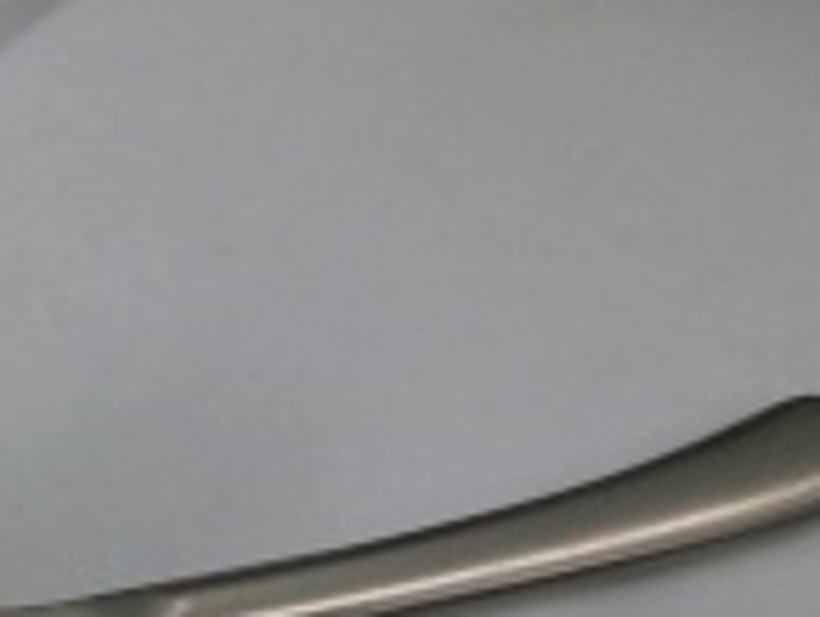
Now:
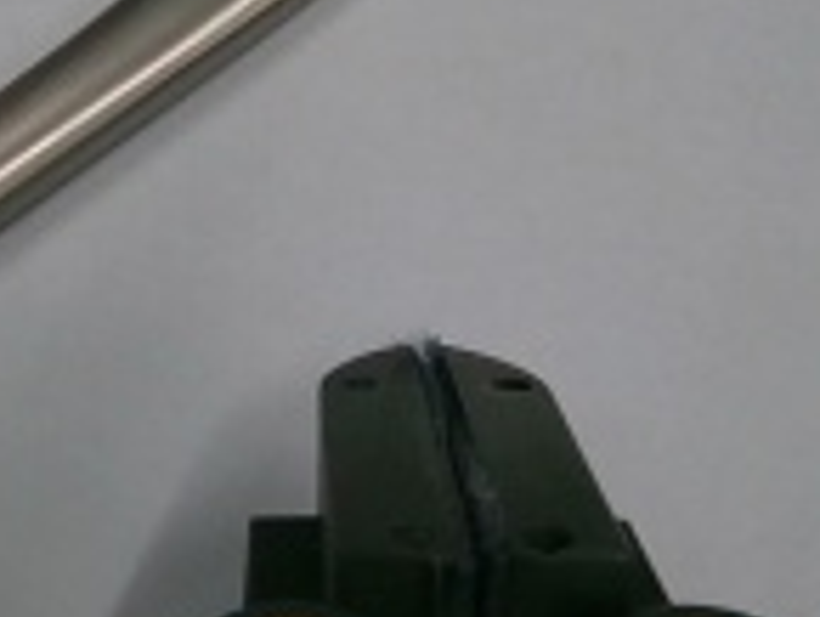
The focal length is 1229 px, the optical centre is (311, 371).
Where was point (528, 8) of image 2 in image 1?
[688, 324]
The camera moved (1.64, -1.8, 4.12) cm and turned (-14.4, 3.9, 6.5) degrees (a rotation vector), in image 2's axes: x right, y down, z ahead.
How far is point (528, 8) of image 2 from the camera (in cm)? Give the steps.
Same point in image 1: (688, 324)
Lens distortion: small
With the camera's turn undone = (688, 324) rotated by (14.4, -3.9, -6.5) degrees = (587, -31)
Parallax in x = 587 - 528 = 59 px
Pixels from centre = 587 - 311 = 276 px
Depth = (focal length × move right - pixels from centre × move ahead) / parallax = (1229 × 1.64 - 276 × 4.12) / 59 = (2015.56 - 1137.12) / 59 = 878.44 / 59 = 14.9 cm
